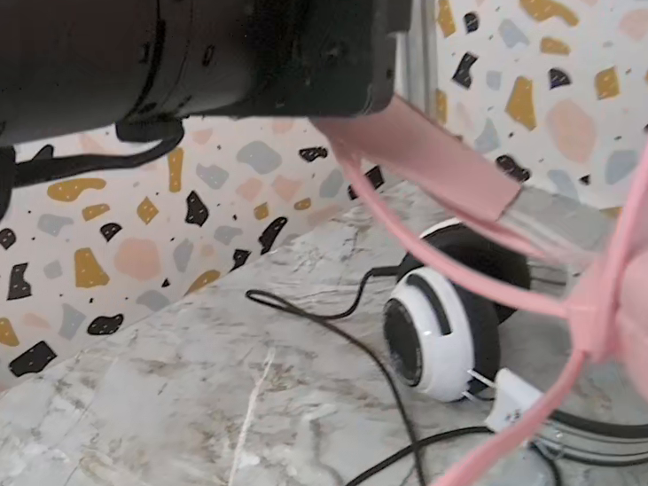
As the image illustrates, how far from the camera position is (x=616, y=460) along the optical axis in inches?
17.12

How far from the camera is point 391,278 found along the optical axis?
2.146 ft

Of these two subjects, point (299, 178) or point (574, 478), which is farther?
point (299, 178)

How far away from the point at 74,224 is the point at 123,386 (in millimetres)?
204

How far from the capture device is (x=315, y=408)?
1.676 feet

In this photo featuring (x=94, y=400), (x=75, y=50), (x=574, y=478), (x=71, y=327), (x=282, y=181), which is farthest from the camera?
(x=282, y=181)

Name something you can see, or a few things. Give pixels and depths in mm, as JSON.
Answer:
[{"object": "white headphones", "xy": [434, 339], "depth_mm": 453}]

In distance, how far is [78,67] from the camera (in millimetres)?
125

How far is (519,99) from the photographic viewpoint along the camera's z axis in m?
0.77

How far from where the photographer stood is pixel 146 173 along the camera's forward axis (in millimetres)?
696

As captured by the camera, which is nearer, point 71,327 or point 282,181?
point 71,327

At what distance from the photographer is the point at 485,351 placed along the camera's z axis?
45.0 centimetres

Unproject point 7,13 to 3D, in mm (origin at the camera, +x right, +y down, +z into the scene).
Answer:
(-60, -41, 110)

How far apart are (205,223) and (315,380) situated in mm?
296

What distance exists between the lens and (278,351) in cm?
57.9

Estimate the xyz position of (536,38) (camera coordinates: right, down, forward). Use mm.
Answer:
(202, -185, 721)

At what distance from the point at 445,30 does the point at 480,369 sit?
1.571ft

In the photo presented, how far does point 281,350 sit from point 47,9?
0.48m
